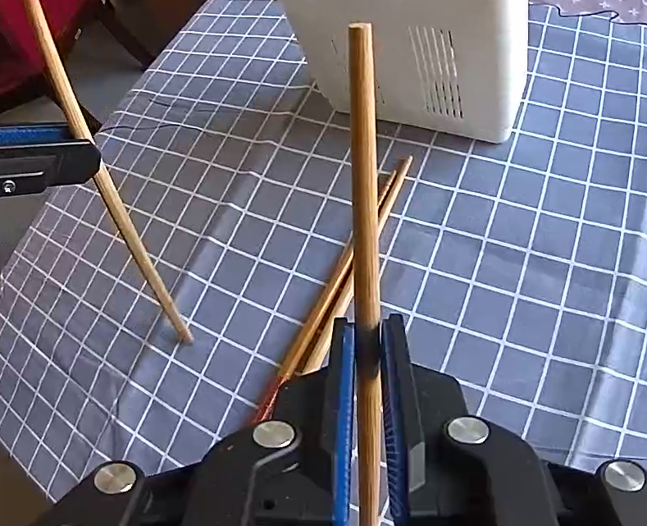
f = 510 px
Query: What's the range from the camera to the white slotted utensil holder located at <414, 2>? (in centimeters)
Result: 22.2 centimeters
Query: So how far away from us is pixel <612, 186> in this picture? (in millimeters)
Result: 269 millimeters
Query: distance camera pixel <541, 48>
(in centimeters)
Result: 32.8 centimeters
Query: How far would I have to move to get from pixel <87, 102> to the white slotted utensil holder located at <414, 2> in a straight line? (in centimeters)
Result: 182.8 centimeters
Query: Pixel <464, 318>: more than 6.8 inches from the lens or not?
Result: yep
